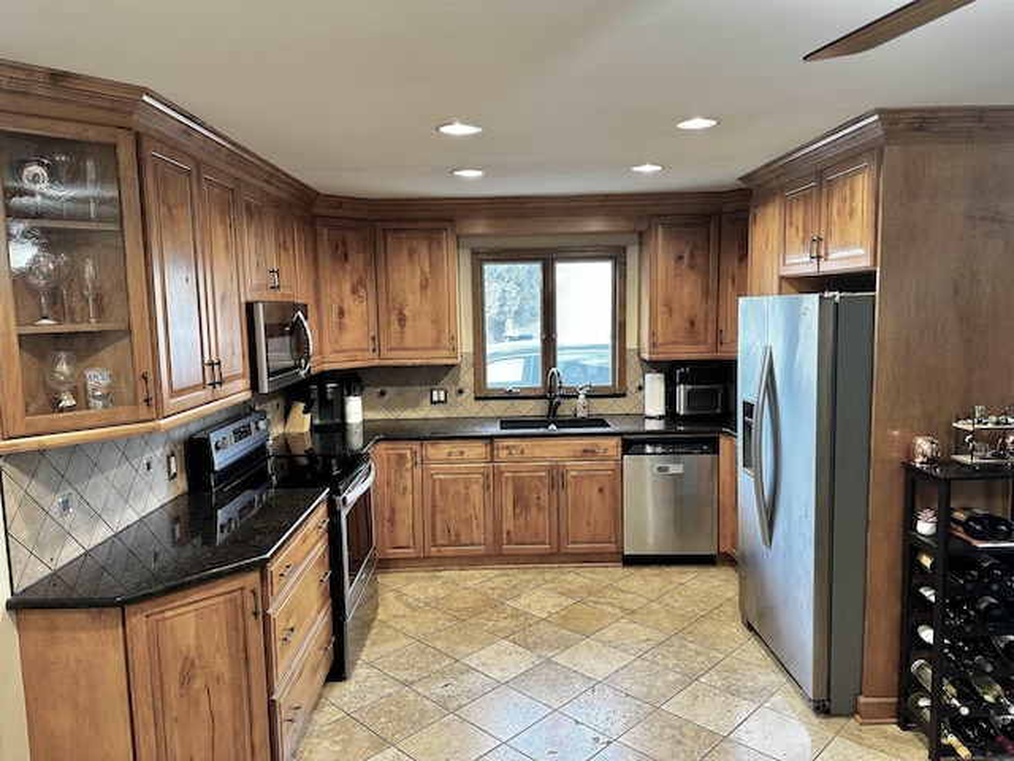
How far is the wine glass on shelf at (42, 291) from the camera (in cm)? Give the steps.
Edge pixels: (40, 249), (41, 325)
Actual size ≈ 22.3 cm
Apparent size = √((41 − 40)² + (325 − 249)²) = 76 px
Focal length ≈ 690 px
Depth = focal length × actual size ÷ apparent size = 690 × 22.3 ÷ 76 = 202.5 cm
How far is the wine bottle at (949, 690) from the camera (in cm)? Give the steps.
Edge pixels: (912, 663), (969, 713)
Actual size ≈ 28.2 cm
Apparent size = √((969 − 912)² + (713 − 663)²) = 76 px
Depth = focal length × actual size ÷ apparent size = 690 × 28.2 ÷ 76 = 256.0 cm
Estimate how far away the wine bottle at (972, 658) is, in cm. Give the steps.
Edge pixels: (945, 654), (995, 661)
Actual size ≈ 18.5 cm
Apparent size = √((995 − 945)² + (661 − 654)²) = 50 px
Depth = focal length × actual size ÷ apparent size = 690 × 18.5 ÷ 50 = 255.3 cm
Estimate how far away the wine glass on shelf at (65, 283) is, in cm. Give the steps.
Edge pixels: (63, 252), (69, 323)
Actual size ≈ 21.7 cm
Apparent size = √((69 − 63)² + (323 − 252)²) = 71 px
Depth = focal length × actual size ÷ apparent size = 690 × 21.7 ÷ 71 = 210.9 cm
